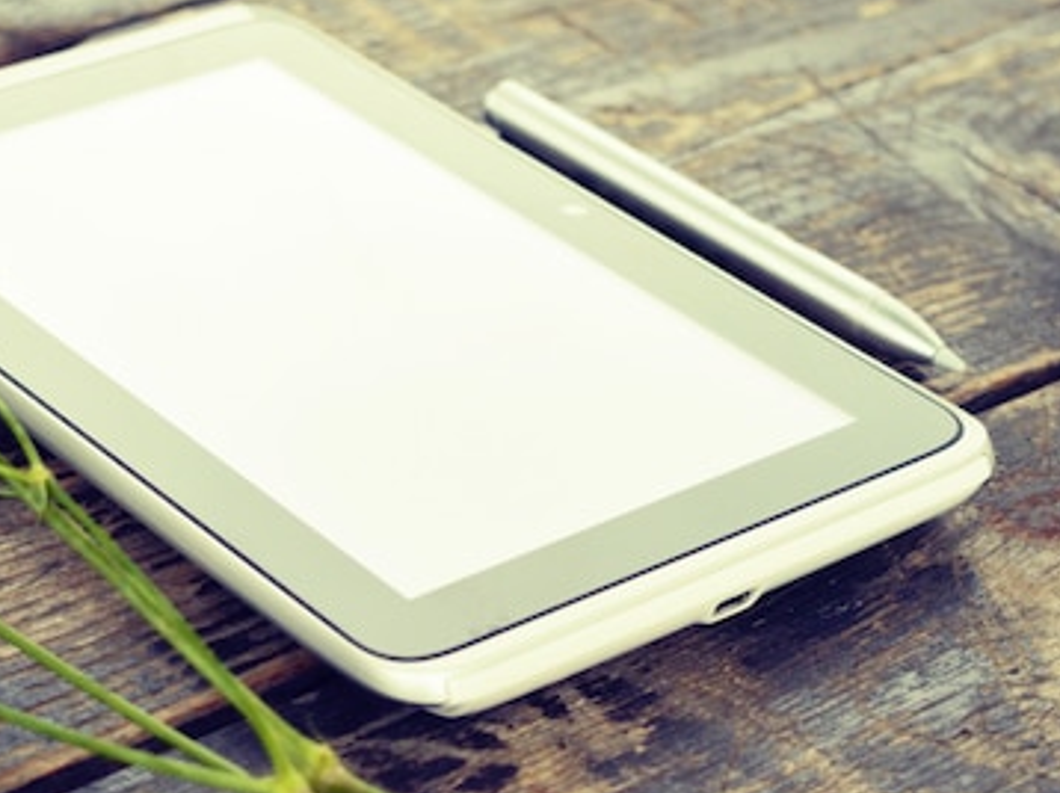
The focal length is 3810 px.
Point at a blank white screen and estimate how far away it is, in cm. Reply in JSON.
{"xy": [350, 321], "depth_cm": 60.6}
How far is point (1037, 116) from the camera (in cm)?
72.2
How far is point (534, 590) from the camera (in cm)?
54.6
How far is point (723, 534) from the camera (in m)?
0.561
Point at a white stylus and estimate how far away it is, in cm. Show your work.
Position in the image: (715, 229)
Edges: (484, 99), (963, 365)
Size in the image = √((963 - 484)² + (365 - 99)²) = 548 px
Physical size ≈ 9.3 cm
Depth = focal length · physical size / size in the image = 3810 · 9.3 / 548 = 64.7 cm
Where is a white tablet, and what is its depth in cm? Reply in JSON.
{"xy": [383, 356], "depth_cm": 59.7}
